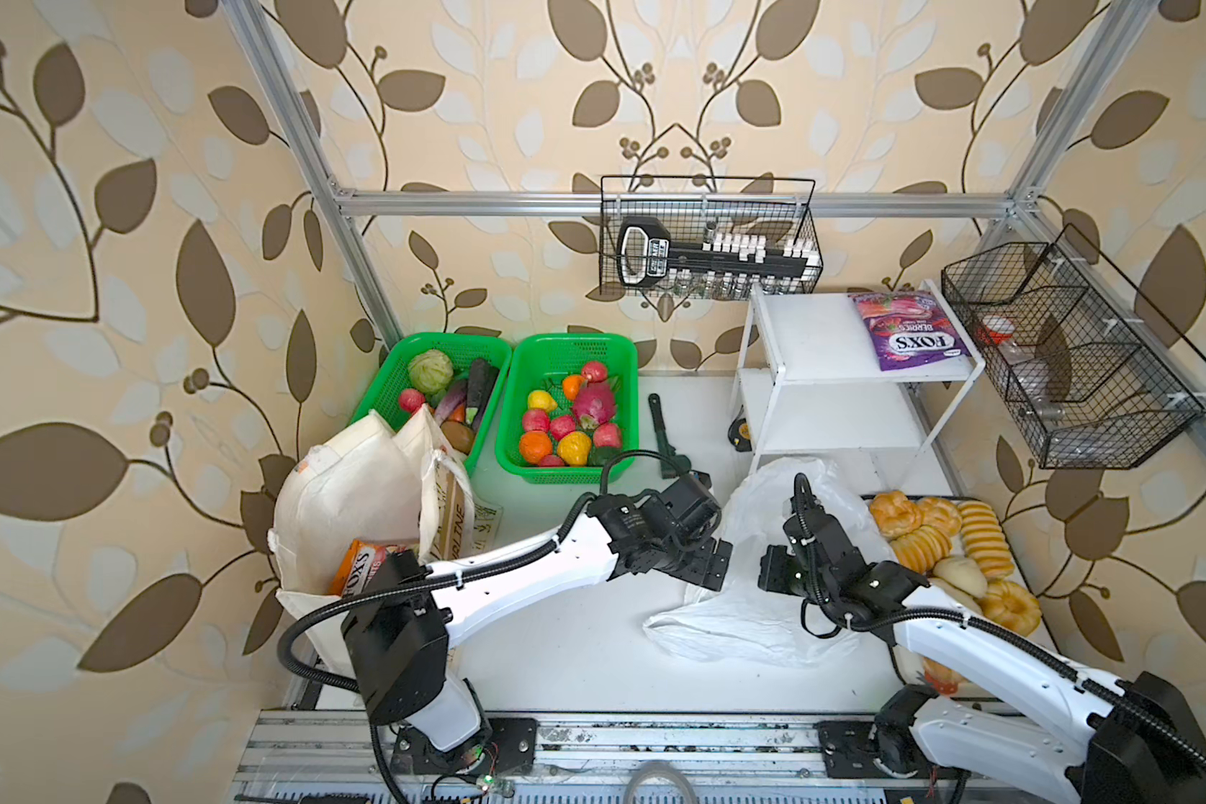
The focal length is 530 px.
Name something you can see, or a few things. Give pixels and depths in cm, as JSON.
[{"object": "black yellow tape measure", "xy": [736, 432], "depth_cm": 109.9}, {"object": "black tool set", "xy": [646, 253], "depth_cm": 84.9}, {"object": "green cabbage", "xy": [430, 371], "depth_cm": 111.9}, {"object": "purple Fox's candy bag", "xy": [909, 329], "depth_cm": 78.8}]
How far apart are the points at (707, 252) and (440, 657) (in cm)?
67.5
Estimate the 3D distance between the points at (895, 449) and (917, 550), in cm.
17.4
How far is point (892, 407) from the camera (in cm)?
95.4
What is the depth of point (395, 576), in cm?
44.7
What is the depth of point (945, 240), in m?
1.00
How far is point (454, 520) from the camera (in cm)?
83.1
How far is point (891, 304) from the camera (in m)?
0.82
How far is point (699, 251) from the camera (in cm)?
83.5
